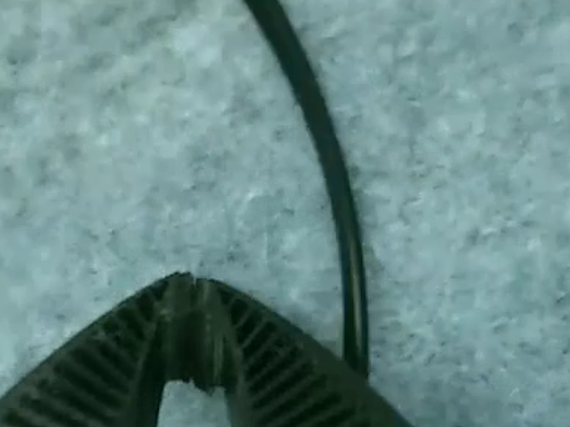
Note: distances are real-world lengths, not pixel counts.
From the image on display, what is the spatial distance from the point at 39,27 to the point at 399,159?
0.228 ft

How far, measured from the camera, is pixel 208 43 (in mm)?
117

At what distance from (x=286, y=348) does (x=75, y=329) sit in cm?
4.9

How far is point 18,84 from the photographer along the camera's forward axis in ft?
0.390

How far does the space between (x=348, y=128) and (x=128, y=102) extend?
1.59 inches

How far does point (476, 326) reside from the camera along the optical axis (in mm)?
127

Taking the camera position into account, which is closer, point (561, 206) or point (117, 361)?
point (117, 361)

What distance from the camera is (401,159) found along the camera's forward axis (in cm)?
12.0

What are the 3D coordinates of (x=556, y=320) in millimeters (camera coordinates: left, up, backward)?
(-50, -19, -127)

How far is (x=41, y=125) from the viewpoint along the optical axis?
0.121m

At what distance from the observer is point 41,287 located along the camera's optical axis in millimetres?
128

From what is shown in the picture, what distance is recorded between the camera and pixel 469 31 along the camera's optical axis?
4.52 inches

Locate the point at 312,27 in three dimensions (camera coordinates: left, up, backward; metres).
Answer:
(-0.005, 0.033, -0.115)

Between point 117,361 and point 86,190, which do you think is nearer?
point 117,361

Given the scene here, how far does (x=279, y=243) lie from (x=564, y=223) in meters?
0.051

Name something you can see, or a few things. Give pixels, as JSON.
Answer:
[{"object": "cord", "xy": [311, 114]}]

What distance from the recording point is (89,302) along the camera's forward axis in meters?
0.128
